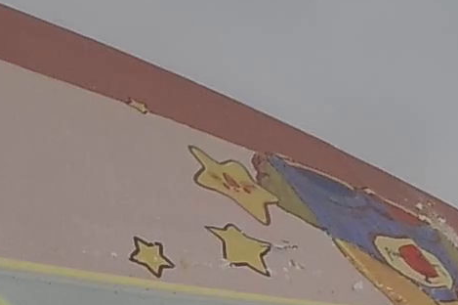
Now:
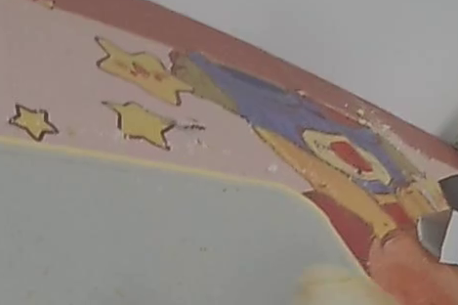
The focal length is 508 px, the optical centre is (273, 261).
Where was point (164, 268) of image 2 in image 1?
out of view
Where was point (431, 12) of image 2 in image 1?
out of view
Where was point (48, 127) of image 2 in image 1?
[164, 261]
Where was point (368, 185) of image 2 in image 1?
[435, 293]
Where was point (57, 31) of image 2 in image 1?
[154, 142]
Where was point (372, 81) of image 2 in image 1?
[429, 173]
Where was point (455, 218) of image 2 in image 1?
out of view
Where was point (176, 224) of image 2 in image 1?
out of view
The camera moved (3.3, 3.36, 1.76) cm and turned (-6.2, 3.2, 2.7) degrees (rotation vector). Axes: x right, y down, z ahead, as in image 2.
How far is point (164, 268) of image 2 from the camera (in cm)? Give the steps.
Match in image 1: out of view, so can't triangulate
Estimated depth ≈ 16.9 cm
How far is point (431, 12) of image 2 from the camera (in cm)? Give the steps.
Match in image 1: out of view, so can't triangulate
Estimated depth ≈ 53.4 cm
